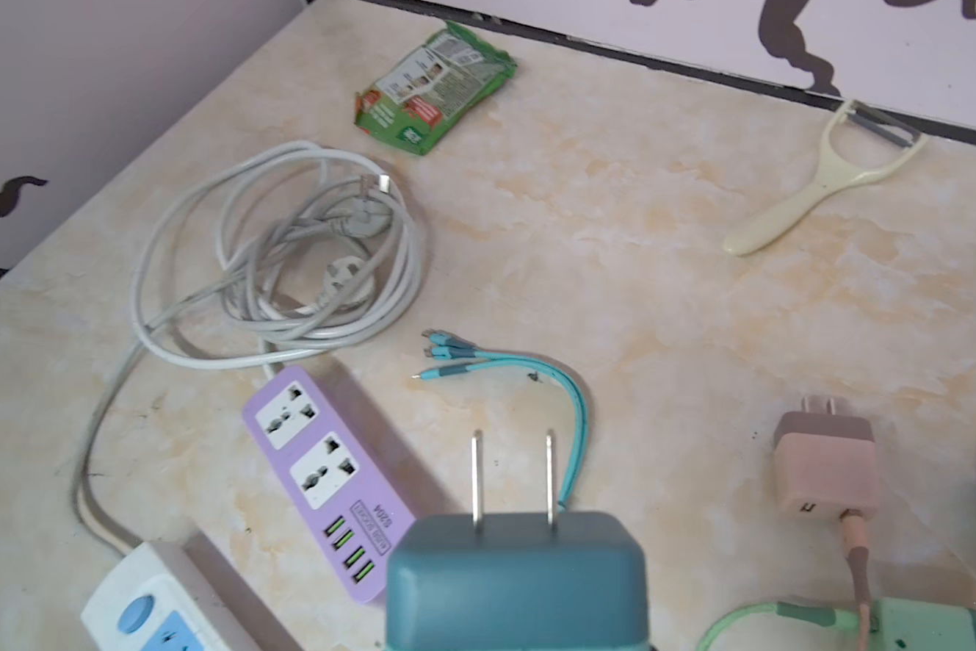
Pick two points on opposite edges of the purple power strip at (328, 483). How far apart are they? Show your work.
Actual size: about 5.0 cm
Edge pixels: (296, 506), (370, 455)
Size in pixels = sqrt((370 - 296)^2 + (506 - 455)^2) = 90 px
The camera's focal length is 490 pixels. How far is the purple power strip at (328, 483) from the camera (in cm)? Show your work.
Depth = focal length * actual size / size in pixels = 490 * 5.0 / 90 = 27.2 cm
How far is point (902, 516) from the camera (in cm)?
25.0
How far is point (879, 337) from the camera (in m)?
0.292
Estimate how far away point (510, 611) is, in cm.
7.4
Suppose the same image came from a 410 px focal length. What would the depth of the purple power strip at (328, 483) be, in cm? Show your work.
Depth = focal length * actual size / size in pixels = 410 * 5.0 / 90 = 22.8 cm
